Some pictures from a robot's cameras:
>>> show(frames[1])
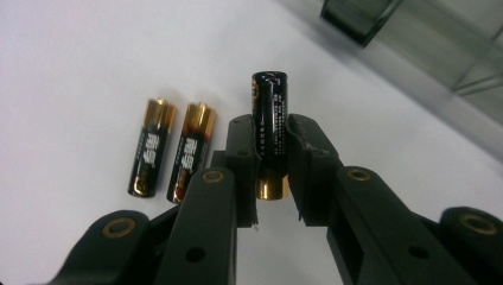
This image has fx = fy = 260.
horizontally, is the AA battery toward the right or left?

left

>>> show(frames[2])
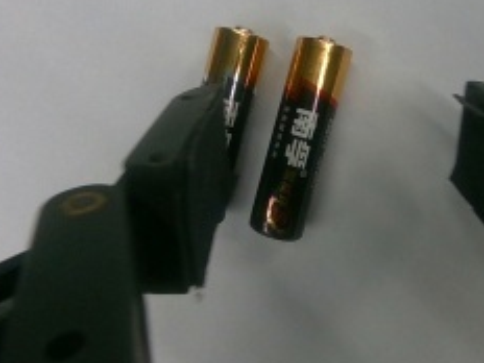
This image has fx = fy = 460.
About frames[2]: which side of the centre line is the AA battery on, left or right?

right

